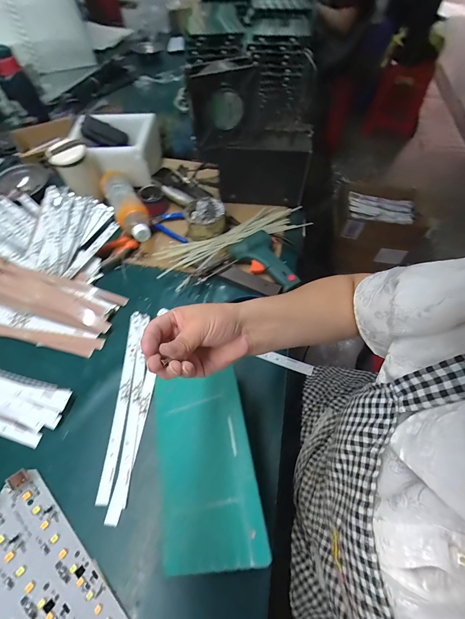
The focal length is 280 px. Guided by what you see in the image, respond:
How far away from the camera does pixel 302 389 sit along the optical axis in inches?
22.33

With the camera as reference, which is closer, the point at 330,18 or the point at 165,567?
the point at 165,567

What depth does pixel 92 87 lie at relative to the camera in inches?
36.34

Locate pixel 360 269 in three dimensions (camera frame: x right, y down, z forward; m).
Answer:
(0.673, -0.210, 1.462)

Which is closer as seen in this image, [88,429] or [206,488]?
[206,488]

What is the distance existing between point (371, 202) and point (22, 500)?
4.840ft

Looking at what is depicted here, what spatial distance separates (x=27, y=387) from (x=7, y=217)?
0.383 m

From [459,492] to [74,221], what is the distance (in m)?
0.684

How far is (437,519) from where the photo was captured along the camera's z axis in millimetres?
191

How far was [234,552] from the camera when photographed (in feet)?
0.982

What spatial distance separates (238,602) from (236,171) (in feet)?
2.252

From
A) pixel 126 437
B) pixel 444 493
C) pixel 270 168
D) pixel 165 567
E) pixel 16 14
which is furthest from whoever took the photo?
pixel 16 14

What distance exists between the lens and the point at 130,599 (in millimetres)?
323

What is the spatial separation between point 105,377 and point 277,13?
3.095ft

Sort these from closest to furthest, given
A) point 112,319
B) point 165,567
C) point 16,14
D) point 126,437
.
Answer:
point 165,567 < point 126,437 < point 112,319 < point 16,14

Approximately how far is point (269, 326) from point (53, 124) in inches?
35.55

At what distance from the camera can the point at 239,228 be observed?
0.598 m

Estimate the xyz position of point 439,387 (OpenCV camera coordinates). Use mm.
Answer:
(160, 61, 215)

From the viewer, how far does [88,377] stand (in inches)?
18.32

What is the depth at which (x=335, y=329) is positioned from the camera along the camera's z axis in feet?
1.189

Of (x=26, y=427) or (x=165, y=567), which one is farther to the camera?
(x=26, y=427)

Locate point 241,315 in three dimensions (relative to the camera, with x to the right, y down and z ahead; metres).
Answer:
(0.010, 0.006, 0.306)

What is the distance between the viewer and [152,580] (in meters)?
0.334
